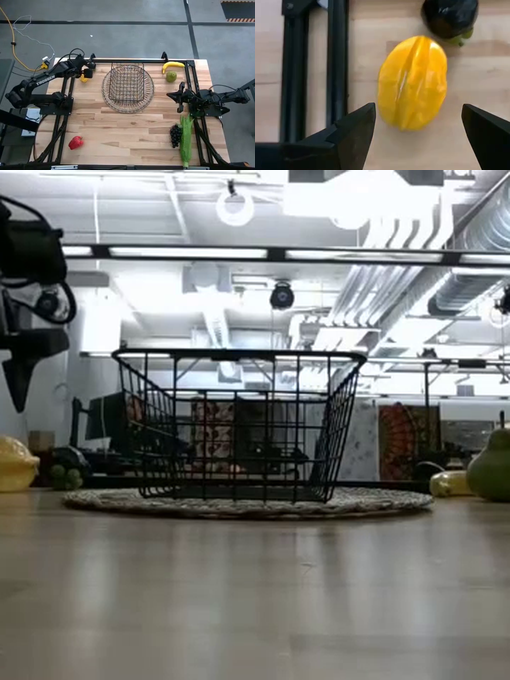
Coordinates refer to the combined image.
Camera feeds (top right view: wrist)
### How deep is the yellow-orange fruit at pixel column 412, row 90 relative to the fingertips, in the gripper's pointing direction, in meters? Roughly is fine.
roughly 0.05 meters

